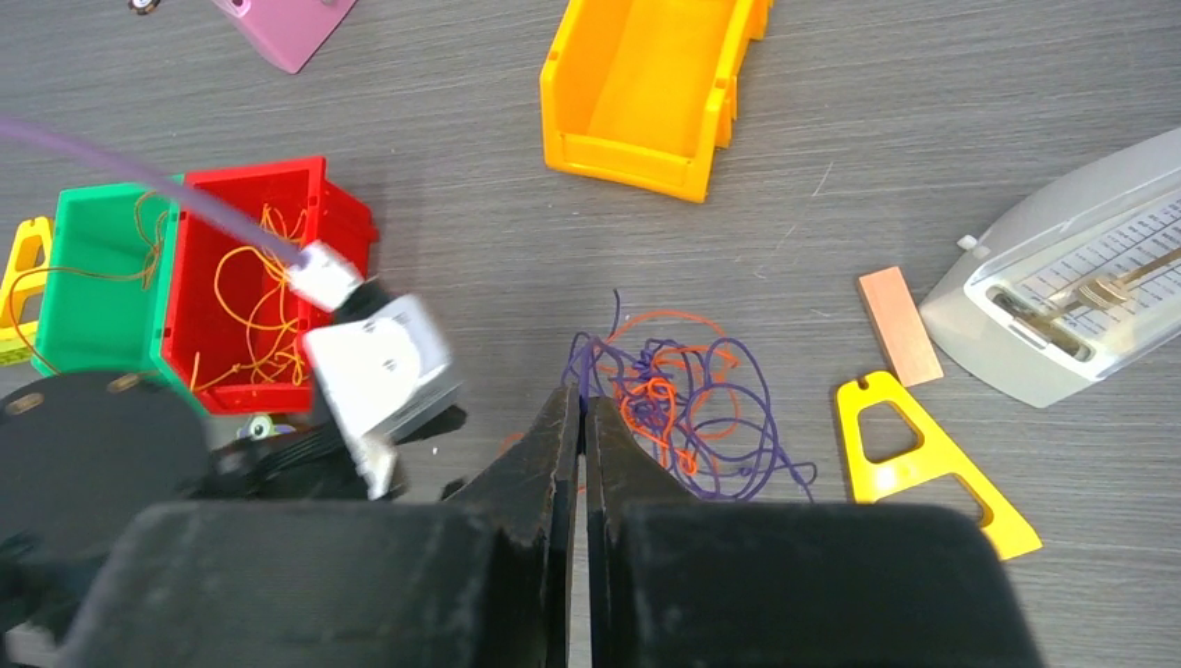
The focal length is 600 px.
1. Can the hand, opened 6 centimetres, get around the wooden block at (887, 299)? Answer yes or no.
yes
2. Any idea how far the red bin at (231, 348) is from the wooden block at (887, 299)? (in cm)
48.3 centimetres
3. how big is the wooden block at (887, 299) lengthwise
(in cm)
7.4 centimetres
